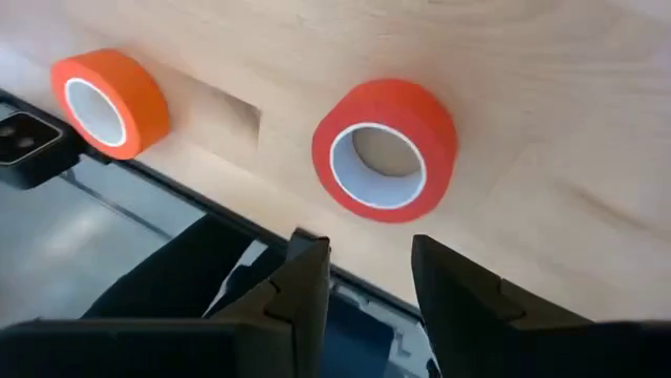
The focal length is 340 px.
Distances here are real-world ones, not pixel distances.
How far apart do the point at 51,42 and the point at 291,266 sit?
0.247 m

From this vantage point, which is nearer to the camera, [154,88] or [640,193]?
[640,193]

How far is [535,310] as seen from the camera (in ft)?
0.197

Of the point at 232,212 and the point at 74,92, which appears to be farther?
the point at 232,212

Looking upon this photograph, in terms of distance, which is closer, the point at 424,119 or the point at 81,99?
the point at 424,119

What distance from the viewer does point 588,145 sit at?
131 mm

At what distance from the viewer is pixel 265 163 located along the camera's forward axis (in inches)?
8.18

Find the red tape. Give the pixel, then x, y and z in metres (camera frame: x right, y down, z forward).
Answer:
(383,149), at (0.023, -0.021, 0.169)

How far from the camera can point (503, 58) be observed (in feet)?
0.411

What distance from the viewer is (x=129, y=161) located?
0.269 m

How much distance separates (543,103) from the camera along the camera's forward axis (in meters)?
0.129

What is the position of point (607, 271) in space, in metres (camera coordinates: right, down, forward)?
(0.130, 0.038, 0.161)

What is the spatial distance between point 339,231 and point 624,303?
0.154 meters

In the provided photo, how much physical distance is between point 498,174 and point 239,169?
153 millimetres

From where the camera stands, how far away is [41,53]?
0.742 ft

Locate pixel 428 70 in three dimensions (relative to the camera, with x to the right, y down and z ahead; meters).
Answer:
(0.038, -0.050, 0.138)

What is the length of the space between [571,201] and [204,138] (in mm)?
203

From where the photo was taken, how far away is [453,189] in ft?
0.548
